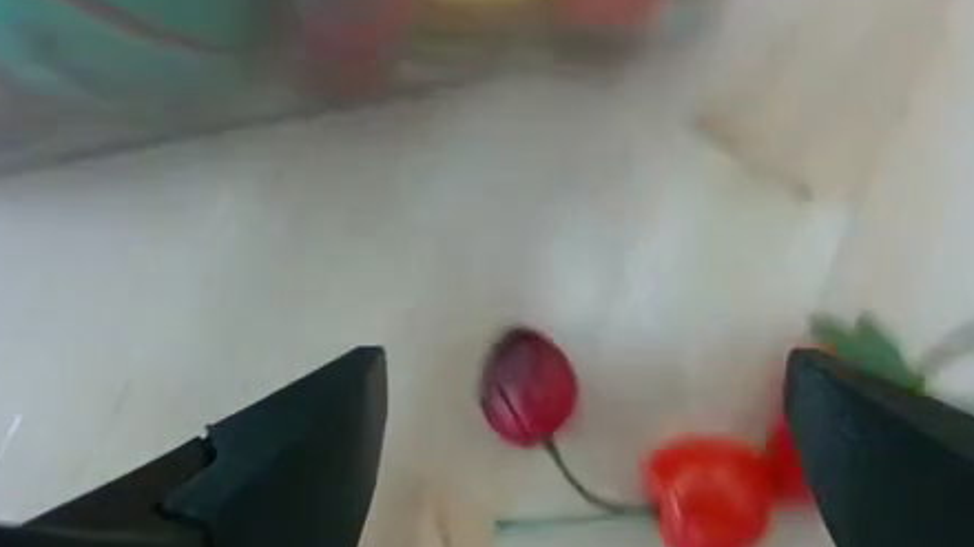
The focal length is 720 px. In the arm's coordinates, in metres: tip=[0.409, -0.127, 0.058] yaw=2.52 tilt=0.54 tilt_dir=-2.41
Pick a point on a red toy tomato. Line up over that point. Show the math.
Red toy tomato: at (707, 475)
Going straight down, the gripper lands at: (553, 379)
Error right in the picture ~ 0.029 m
Error up in the picture ~ -0.018 m
Picture right, in the arm's axes = (cos(yaw), sin(yaw)) = (cos(2.52), sin(2.52)) = (-0.813, 0.582)
Picture up, in the arm's axes = (-sin(yaw), cos(yaw)) = (-0.582, -0.813)
Move = error right * picture right + error up * picture up = 0.029 * (-0.813, 0.582) + (-0.018) * (-0.582, -0.813) = (-0.013, 0.032) m
New position = tip + move = (0.409, -0.127) + (-0.013, 0.032) = (0.396, -0.095) m
Length of the move = sqrt((-0.013)**2 + 0.032**2) = 0.035 m
Lined up before the move (within 0.02 m)? 0.035 >= 0.02, so no
